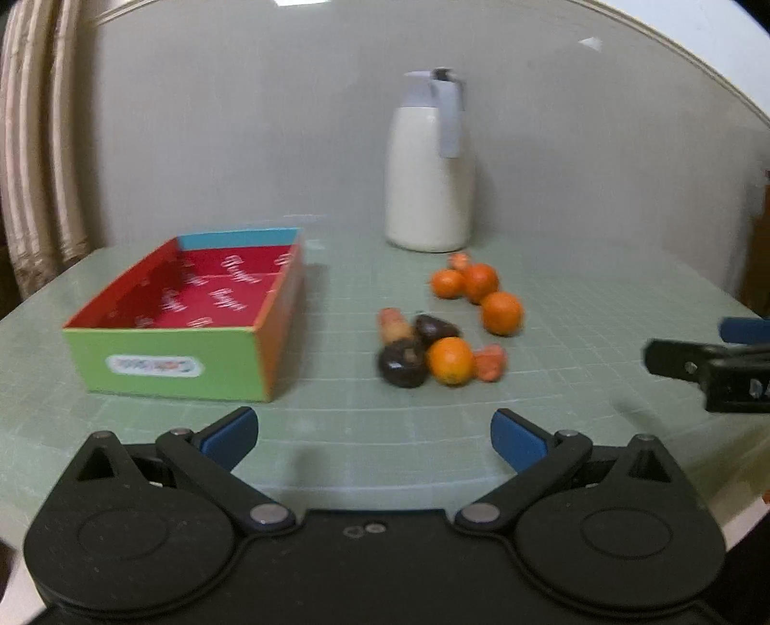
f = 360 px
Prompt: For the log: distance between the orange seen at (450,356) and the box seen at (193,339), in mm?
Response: 167 millimeters

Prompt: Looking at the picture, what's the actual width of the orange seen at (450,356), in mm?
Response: 33 millimeters

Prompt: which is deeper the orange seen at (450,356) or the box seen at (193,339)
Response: the orange

